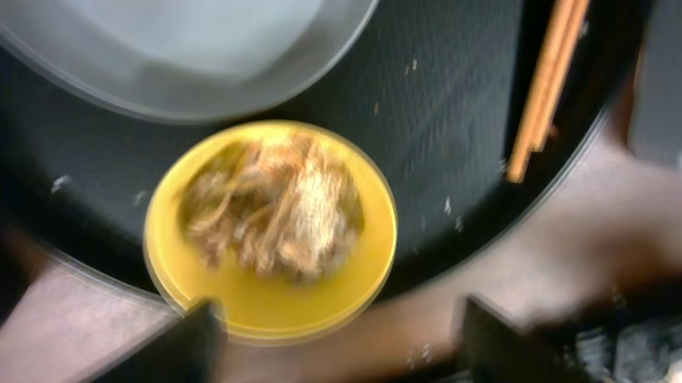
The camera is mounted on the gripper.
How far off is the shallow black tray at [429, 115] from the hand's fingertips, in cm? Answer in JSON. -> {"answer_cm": 14.3}
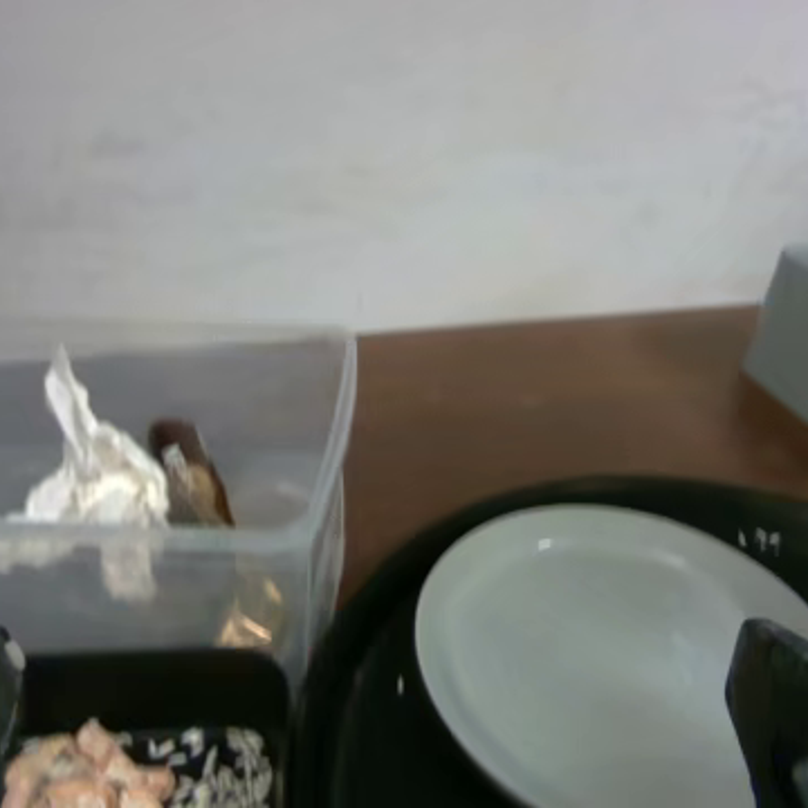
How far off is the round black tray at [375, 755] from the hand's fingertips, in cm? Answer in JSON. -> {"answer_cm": 22.9}
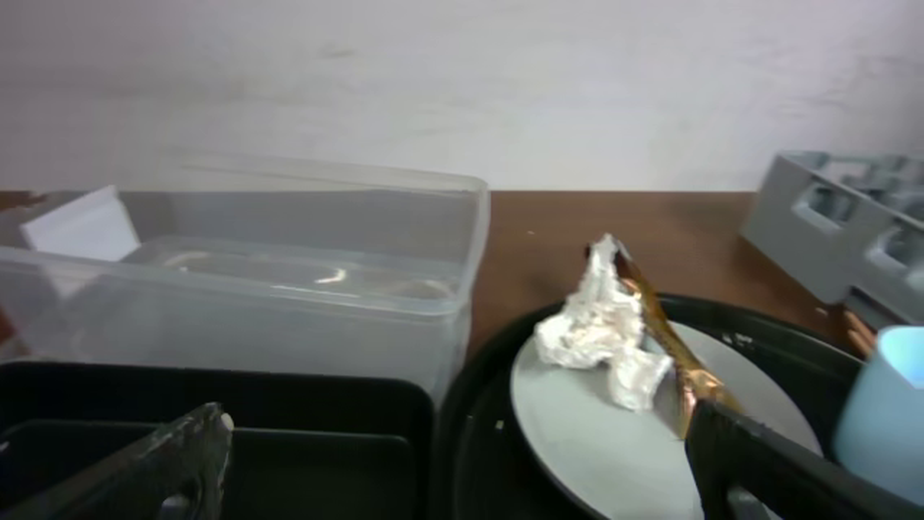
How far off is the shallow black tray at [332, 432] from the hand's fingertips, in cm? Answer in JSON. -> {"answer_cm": 22.2}
